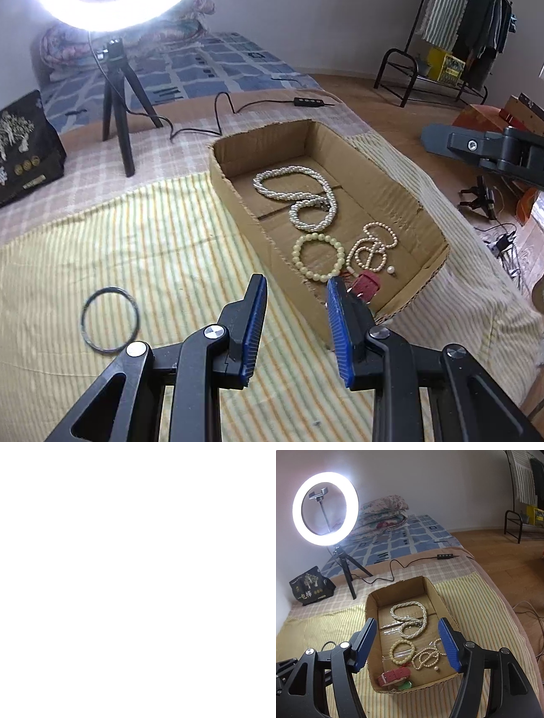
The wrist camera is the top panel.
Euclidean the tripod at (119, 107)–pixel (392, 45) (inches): 89
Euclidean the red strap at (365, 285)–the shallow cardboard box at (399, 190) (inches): 6
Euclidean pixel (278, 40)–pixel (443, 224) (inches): 64
